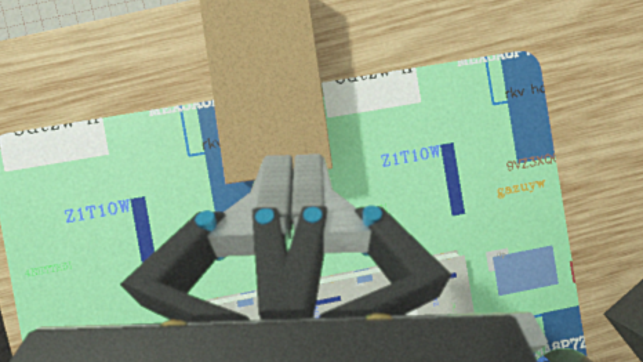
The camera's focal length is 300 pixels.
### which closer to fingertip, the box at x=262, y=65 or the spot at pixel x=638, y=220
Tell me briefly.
Should be the box at x=262, y=65.

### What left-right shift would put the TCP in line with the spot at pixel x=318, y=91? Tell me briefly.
1 centimeter right, approximately.

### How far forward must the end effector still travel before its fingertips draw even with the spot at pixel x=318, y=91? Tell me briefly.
Around 11 centimeters forward.

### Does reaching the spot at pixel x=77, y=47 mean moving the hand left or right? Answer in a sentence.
I'd say left.

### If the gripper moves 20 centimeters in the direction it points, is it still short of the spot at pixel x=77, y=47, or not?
No.

